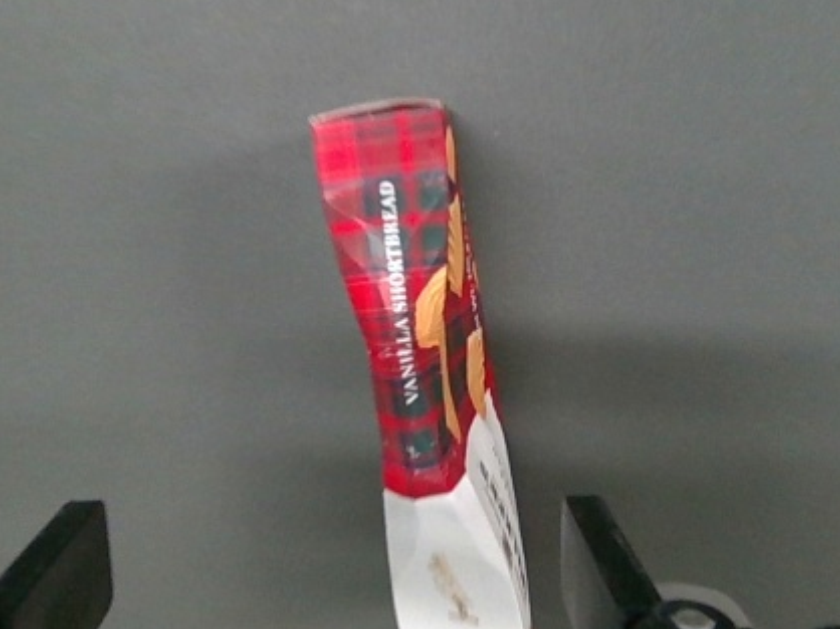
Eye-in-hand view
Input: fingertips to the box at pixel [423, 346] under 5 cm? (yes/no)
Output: No.
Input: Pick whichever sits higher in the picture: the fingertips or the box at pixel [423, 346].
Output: The box at pixel [423, 346].
